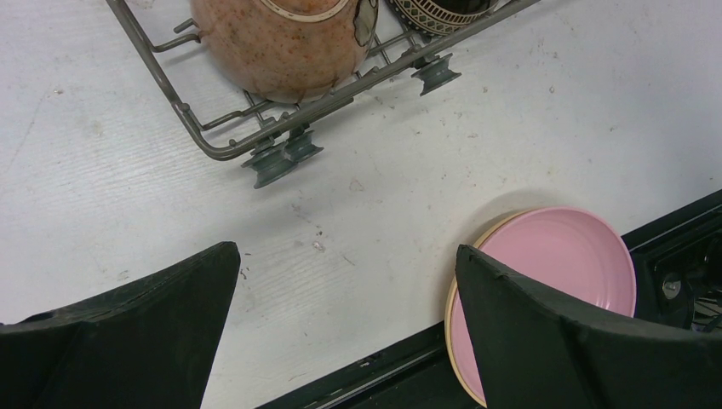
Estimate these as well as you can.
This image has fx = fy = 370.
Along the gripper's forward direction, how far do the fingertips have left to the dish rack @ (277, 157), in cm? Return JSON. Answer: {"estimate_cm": 7.1}
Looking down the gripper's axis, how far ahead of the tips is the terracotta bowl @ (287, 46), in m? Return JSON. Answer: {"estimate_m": 0.132}
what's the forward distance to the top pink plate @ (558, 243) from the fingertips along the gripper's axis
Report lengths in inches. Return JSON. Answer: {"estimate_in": 4.7}
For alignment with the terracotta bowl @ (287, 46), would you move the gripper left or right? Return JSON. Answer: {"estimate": "left"}
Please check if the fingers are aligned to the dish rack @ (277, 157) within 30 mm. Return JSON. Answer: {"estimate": false}
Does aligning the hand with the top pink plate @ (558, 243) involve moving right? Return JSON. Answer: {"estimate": true}
